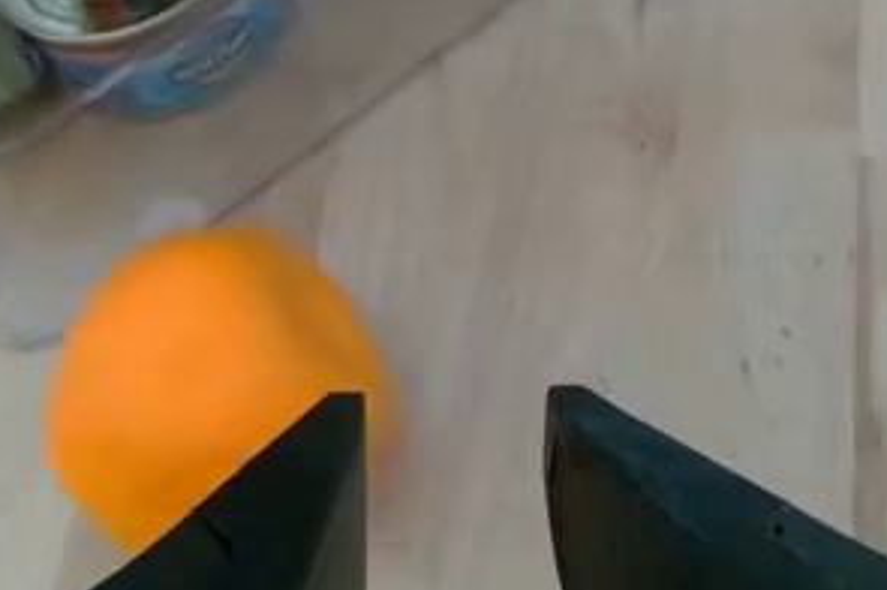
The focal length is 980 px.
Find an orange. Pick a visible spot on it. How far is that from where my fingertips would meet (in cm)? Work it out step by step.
Where the fingertips would meet: at (450, 421), depth ≈ 11.0 cm
Orange: at (196, 398), depth ≈ 19.5 cm
Ahead = object depth - fingertip depth = 19.5 - 11.0 = 8.5 cm
Right of the fingertips ≈ -4.3 cm
Down from the fingertips ≈ 1.0 cm
Straight-line distance = sqrt(ahead^2 + right^2 + down^2) = sqrt(8.5^2 + (-4.3)^2 + 1.0^2) = 9.6 cm
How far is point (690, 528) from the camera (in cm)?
7.0
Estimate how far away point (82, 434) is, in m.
0.204
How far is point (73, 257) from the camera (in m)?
0.284
